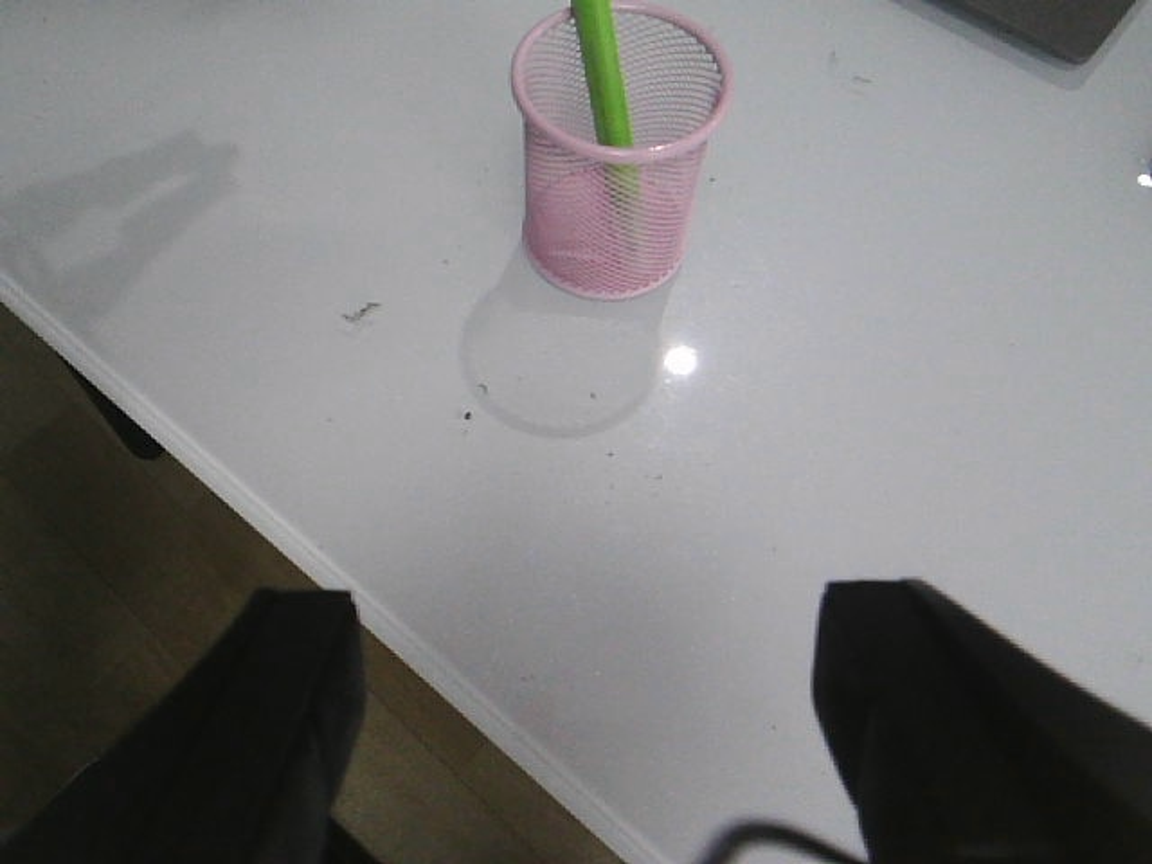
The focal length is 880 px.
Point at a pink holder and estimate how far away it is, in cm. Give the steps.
Position in the image: (605, 207)
Endpoints: (527, 158), (706, 144)
Size in pixels = √((706 - 527)² + (158 - 144)²) = 180 px
Physical size ≈ 7.3 cm
Distance from the camera = focal length · physical size / size in pixels = 880 · 7.3 / 180 = 35.7 cm
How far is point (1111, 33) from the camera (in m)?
0.517
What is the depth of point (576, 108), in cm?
40.2
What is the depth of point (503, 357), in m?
0.408
